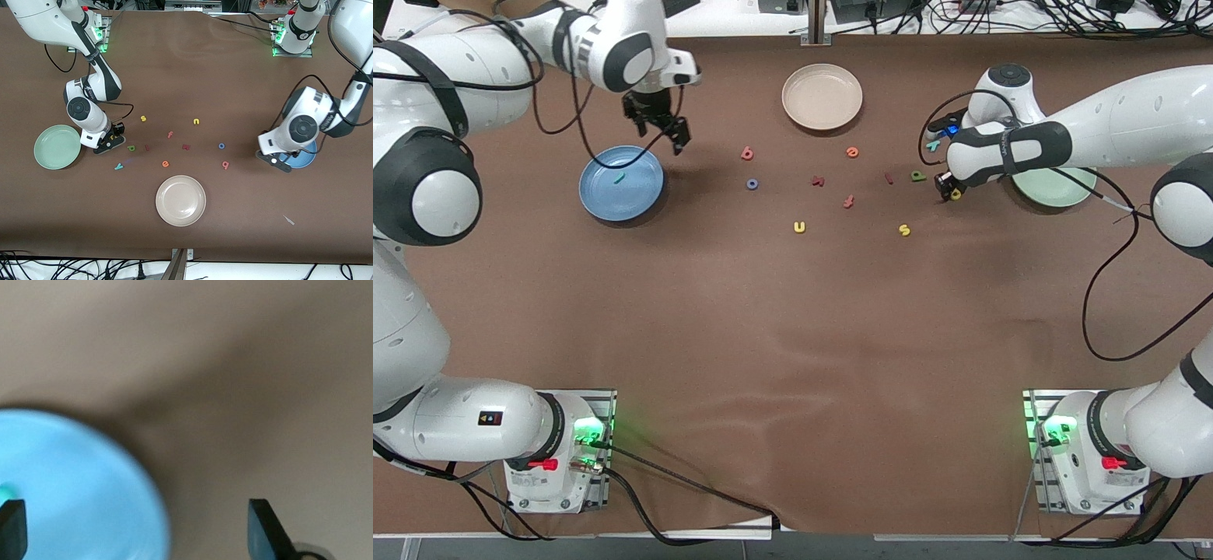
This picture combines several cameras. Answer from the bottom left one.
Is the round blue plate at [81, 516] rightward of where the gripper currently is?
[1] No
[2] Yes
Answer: 1
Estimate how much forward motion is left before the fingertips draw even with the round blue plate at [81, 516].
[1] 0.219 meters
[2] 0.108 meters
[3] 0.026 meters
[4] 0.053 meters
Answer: 2
